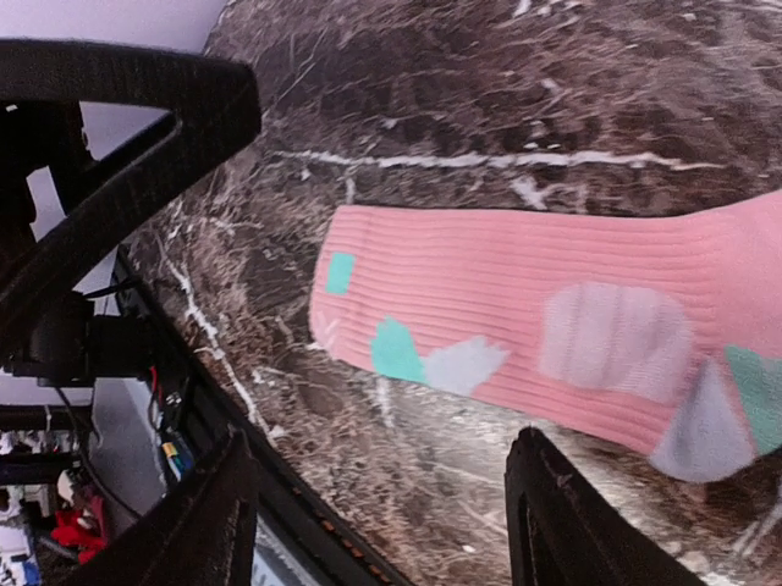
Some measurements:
Range to the ribbed pink fabric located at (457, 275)? [millimeters] Leave out the unit.
182
I need the distance from the fingertips to the sock. [millimeters] Leave out the unit.
103
Can you see if the ribbed pink fabric is left of the fingertips?
no
